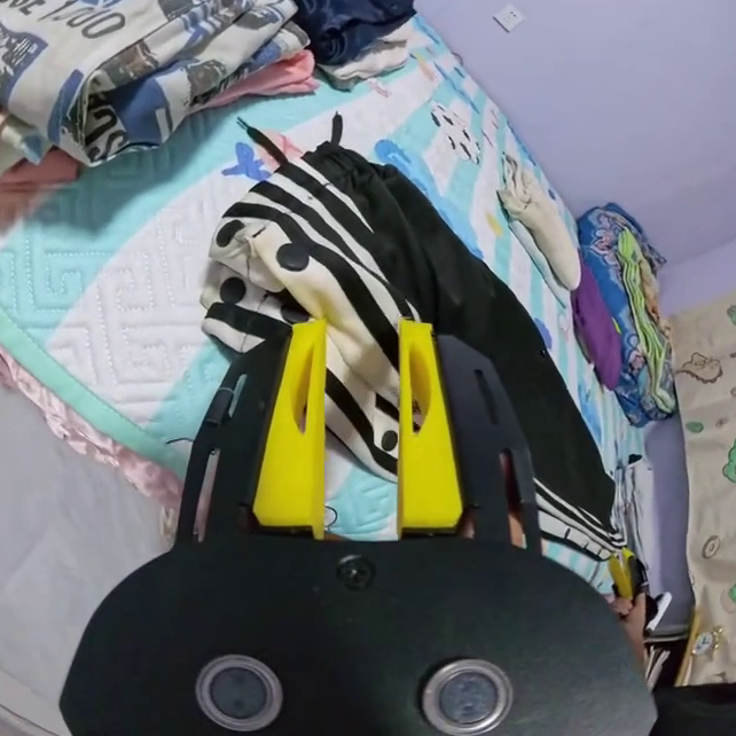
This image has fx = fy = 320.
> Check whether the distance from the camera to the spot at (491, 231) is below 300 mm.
Nope
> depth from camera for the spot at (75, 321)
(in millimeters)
That's 161 mm.
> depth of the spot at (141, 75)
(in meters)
I'd estimate 0.09 m.
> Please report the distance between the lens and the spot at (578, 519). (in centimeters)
Its depth is about 55 cm.
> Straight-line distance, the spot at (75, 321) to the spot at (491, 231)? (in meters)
~0.71 m
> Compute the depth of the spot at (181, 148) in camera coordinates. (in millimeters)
Roughly 202 mm.
